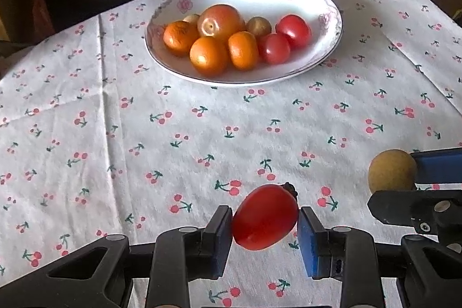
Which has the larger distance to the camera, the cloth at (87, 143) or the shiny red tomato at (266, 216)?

The cloth.

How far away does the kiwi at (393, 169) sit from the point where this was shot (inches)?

6 in.

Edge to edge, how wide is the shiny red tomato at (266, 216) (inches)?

1 in.

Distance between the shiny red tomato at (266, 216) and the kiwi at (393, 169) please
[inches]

3 in.

